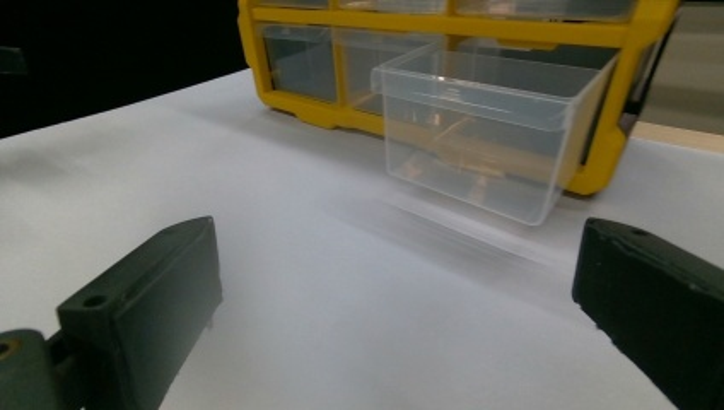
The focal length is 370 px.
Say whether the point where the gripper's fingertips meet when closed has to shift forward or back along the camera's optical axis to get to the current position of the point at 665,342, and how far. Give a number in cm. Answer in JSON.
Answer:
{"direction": "back", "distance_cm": 4.3}

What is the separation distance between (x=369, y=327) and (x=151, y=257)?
0.144 m

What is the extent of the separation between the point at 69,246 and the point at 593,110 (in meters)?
0.367

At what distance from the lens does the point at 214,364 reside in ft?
0.600

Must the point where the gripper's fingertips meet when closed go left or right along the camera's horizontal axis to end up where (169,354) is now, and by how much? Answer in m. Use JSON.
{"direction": "left", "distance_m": 0.045}

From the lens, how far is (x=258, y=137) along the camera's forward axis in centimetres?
40.7

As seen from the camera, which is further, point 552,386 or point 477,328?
point 477,328

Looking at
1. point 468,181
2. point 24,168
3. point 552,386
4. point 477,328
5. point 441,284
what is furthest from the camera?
point 24,168

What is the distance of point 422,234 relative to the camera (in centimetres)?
25.5

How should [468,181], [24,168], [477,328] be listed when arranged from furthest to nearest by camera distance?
[24,168] → [468,181] → [477,328]

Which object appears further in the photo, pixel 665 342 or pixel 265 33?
pixel 265 33

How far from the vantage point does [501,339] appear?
186 millimetres

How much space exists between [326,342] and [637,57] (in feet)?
0.787

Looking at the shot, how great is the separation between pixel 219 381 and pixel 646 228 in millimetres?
278

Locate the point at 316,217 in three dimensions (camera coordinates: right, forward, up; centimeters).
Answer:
(-3.3, 27.8, -0.9)

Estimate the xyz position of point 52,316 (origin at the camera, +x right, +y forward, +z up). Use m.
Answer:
(-0.179, 0.214, -0.064)

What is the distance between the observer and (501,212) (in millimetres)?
244

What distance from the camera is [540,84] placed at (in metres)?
0.258

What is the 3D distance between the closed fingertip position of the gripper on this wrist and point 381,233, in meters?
0.148

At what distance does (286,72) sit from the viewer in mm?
439

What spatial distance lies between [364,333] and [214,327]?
0.082 metres

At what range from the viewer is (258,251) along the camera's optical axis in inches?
9.85

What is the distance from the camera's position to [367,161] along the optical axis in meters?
0.348

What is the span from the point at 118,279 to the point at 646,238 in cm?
10.3

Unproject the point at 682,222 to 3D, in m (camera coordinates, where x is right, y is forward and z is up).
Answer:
(0.218, 0.249, -0.012)

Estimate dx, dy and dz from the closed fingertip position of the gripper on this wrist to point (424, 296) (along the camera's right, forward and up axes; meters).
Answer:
(0.027, 0.099, -0.043)

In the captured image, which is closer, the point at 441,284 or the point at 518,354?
the point at 518,354
